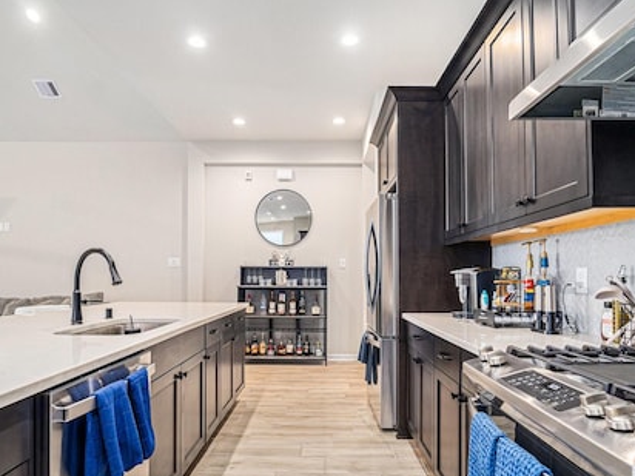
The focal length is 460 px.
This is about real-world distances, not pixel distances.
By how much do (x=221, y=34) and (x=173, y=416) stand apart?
254 centimetres

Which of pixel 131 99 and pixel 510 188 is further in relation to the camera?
pixel 131 99

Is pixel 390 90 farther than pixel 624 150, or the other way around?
pixel 390 90

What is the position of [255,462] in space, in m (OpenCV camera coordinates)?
(-0.37, 1.32, 2.58)

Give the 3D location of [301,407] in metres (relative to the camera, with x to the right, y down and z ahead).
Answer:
(-0.14, 1.41, 3.71)

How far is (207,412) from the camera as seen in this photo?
2.66m

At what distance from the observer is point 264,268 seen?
19.7 ft

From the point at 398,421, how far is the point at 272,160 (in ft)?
12.8

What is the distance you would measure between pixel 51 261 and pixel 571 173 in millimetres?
6246

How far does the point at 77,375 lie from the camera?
1.24 metres

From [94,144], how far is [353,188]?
11.5 ft

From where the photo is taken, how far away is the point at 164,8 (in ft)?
9.60

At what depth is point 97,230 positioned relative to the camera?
20.0ft

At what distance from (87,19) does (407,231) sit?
2538 mm

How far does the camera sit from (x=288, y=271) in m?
6.03

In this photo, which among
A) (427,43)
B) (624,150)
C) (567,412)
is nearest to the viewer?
(567,412)

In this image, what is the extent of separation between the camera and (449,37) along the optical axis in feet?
9.89

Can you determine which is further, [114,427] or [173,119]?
[173,119]

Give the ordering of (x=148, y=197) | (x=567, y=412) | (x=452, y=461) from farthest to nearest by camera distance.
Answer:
1. (x=148, y=197)
2. (x=452, y=461)
3. (x=567, y=412)

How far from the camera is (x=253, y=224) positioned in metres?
6.07

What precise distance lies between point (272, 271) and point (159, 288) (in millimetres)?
1503

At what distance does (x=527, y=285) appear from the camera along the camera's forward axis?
7.69ft

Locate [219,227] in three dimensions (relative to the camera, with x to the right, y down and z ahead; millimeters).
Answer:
(-1300, -128, 6066)
